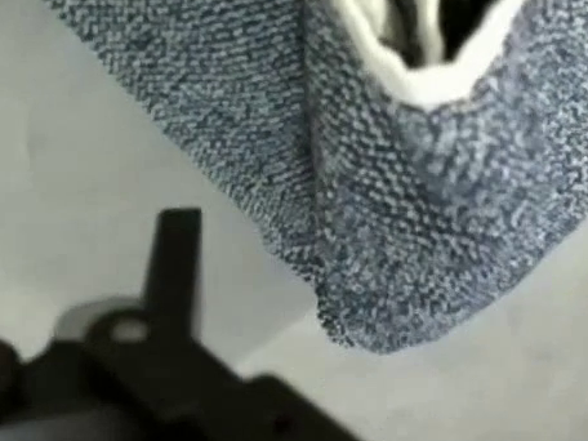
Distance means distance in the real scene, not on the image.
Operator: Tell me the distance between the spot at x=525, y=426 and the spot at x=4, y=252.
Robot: 35.2 centimeters
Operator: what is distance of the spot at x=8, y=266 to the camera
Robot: 28.6 centimeters
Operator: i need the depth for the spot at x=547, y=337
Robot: 48.7 centimeters
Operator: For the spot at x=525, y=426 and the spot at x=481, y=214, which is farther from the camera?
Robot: the spot at x=525, y=426
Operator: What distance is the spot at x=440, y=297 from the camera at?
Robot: 24.7 centimeters
